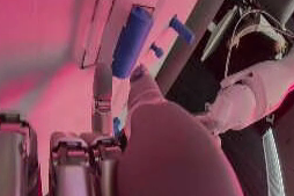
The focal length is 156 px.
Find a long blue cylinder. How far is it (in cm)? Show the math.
Location: (132, 38)
Edges: (118, 37), (143, 47)
Span in the image = √((143 - 118)² + (47 - 37)²) = 27 px
True span ≈ 2.5 cm
Distance = focal length · true span / span in the image = 156 · 2.5 / 27 = 14.4 cm
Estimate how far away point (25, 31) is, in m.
0.082
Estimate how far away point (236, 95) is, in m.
0.309
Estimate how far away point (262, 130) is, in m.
2.308
